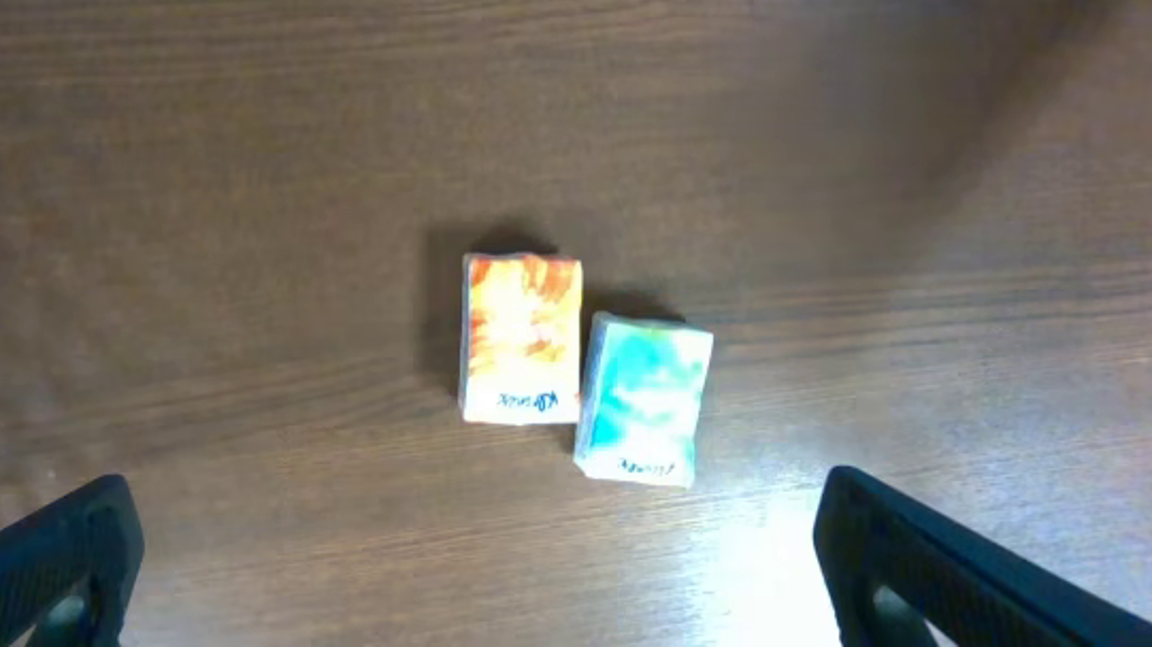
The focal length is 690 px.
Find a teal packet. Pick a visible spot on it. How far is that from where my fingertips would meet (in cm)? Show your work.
Where the fingertips would meet: pixel (477, 510), depth ≈ 9.5 cm
Teal packet: pixel (648, 356), depth ≈ 31.3 cm
Forward = object depth - fingertip depth = 31.3 - 9.5 = 21.8 cm
Right of the fingertips ≈ 7.5 cm
Down from the fingertips ≈ 0.7 cm
Straight-line distance = sqrt(forward^2 + right^2 + down^2) = sqrt(21.8^2 + 7.5^2 + 0.7^2) = 23.1 cm
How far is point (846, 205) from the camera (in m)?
0.35
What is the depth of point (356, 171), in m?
0.33
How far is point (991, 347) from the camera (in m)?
0.36
